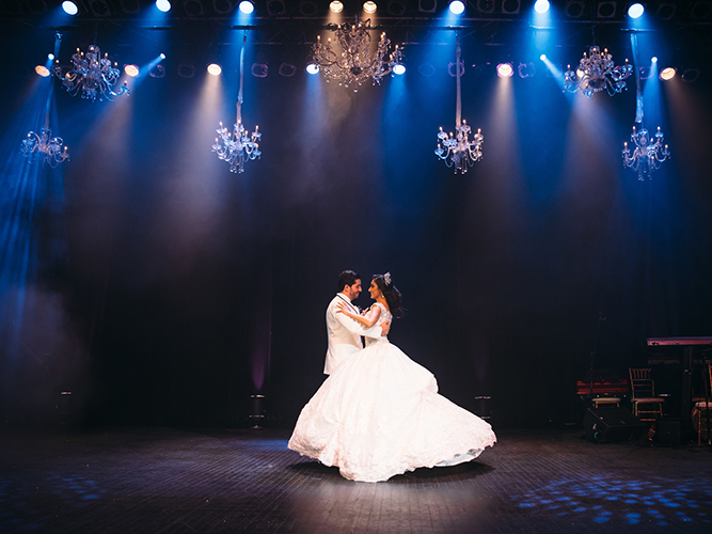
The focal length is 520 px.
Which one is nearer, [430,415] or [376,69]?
[430,415]

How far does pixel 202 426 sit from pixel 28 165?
15.4ft

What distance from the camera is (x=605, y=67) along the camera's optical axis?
528cm

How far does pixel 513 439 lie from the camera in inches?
245

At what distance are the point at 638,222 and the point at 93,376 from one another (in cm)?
835

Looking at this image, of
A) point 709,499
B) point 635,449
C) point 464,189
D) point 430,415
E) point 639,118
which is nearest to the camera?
point 709,499

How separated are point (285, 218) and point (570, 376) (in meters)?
4.75

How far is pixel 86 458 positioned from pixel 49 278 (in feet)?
12.9

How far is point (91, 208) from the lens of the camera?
7.90 meters

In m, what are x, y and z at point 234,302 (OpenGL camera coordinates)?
(-1.79, -0.53, -7.66)

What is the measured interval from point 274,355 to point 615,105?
6300 mm

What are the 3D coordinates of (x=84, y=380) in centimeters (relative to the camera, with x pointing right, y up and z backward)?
(-395, -166, -762)

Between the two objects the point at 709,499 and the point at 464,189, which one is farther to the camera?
the point at 464,189

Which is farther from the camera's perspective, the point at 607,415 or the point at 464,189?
the point at 464,189

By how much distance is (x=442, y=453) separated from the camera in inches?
156

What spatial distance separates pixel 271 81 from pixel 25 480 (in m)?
6.12

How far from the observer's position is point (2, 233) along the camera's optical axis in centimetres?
770

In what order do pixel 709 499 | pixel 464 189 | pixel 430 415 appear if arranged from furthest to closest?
1. pixel 464 189
2. pixel 430 415
3. pixel 709 499

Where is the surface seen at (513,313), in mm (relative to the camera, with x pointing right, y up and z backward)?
(2304, -677, -7507)

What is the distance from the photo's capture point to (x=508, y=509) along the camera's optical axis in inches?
119

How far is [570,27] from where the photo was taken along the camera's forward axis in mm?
6880

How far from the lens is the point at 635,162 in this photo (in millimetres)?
7491

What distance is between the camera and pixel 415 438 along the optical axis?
3965 mm
